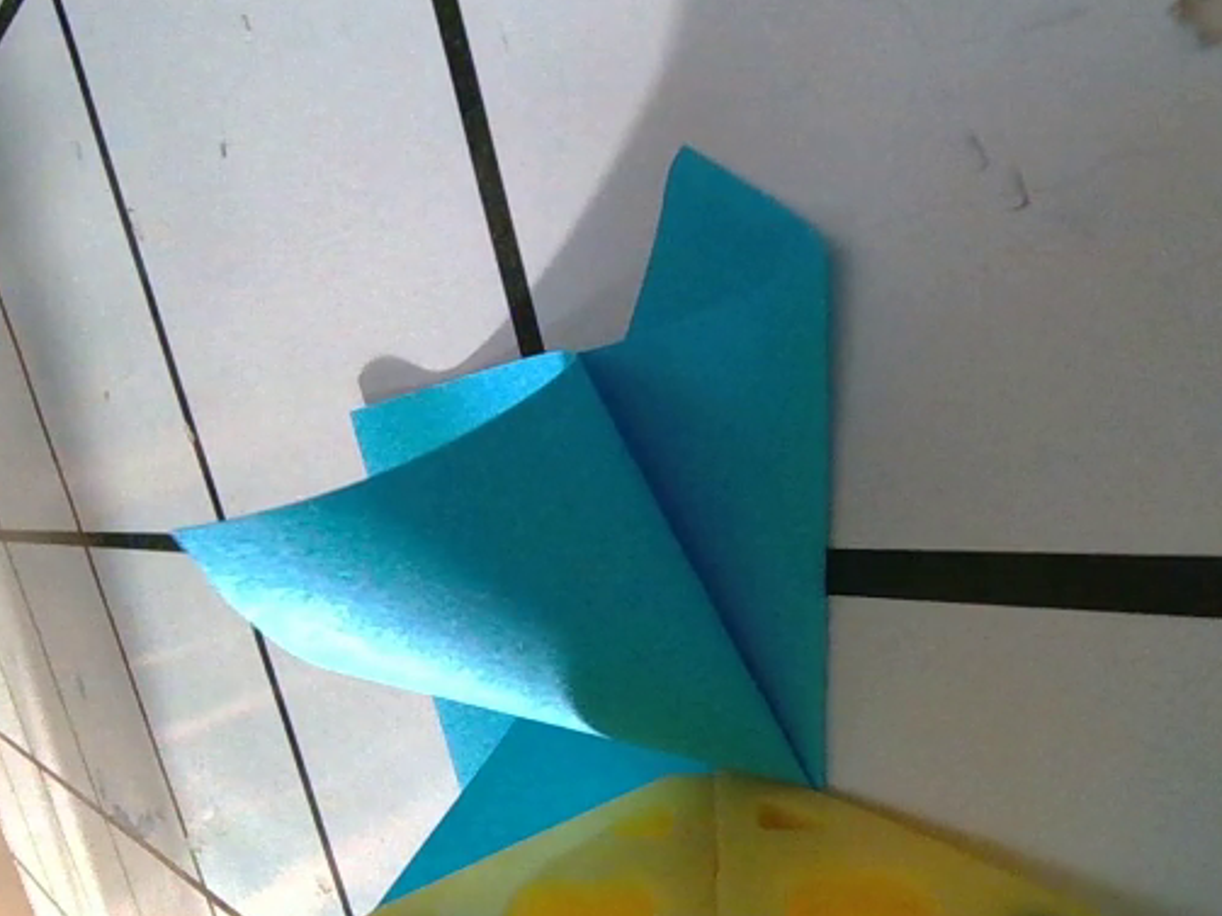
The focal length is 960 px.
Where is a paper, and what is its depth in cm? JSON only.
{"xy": [581, 545], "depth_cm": 7.8}
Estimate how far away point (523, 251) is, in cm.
9.1
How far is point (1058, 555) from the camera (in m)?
0.063
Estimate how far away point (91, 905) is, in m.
0.408
